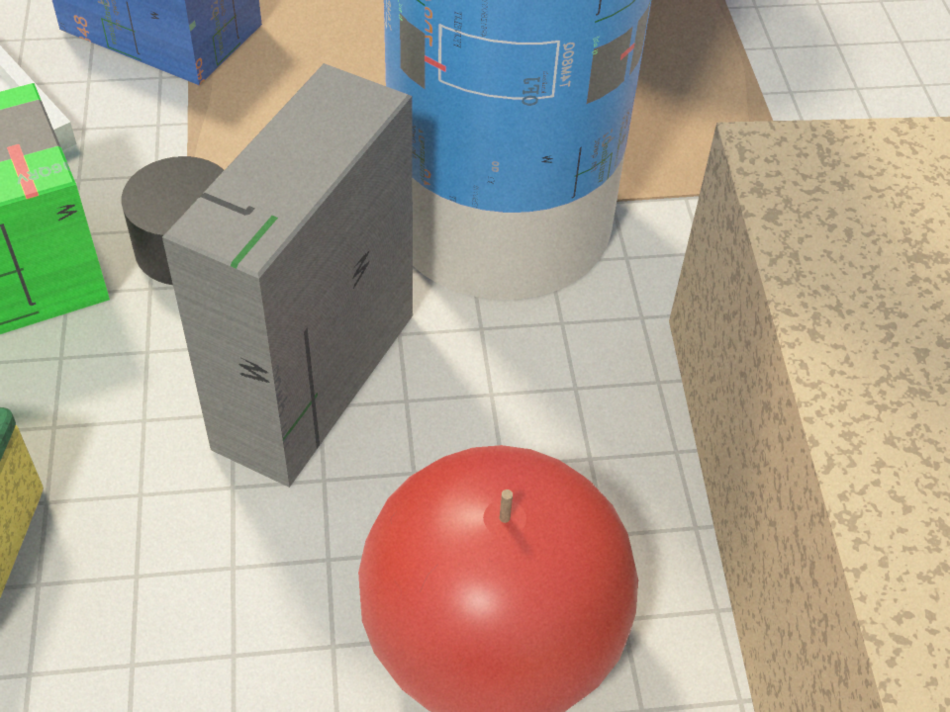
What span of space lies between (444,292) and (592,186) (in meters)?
0.062

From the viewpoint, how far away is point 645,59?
19.37 inches

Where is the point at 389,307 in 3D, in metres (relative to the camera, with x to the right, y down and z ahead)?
(-0.026, -0.015, 0.387)

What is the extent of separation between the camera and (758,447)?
319mm

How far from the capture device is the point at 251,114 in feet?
1.527

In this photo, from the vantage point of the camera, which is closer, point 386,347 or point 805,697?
point 805,697

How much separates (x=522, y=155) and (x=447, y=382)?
0.075m

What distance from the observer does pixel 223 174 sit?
1.041ft

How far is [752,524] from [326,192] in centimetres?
13.6

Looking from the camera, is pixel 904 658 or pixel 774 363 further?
pixel 774 363

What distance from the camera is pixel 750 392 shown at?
32.4cm

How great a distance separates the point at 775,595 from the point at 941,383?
64mm

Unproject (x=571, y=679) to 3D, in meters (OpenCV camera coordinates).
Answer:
(0.022, 0.074, 0.293)

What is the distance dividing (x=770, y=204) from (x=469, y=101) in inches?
3.41

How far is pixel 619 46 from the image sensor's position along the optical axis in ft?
1.147

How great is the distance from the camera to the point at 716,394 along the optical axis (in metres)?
0.357

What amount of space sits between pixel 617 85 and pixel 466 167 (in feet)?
0.160

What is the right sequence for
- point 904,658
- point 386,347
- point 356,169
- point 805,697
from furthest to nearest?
1. point 386,347
2. point 356,169
3. point 805,697
4. point 904,658

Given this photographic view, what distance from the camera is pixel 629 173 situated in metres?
0.453

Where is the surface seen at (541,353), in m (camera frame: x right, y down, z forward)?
(0.021, -0.001, 0.403)

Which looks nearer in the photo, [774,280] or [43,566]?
[774,280]

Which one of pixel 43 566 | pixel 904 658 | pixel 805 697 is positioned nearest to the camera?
pixel 904 658

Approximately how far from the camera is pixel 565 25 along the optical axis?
332 mm
